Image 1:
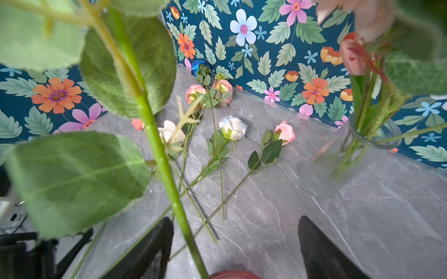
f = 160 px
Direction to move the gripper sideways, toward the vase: right.
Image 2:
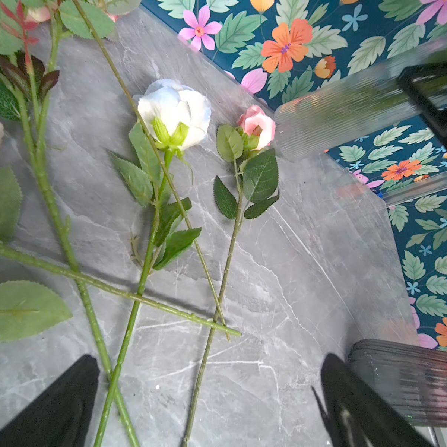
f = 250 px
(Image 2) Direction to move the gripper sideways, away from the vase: left.
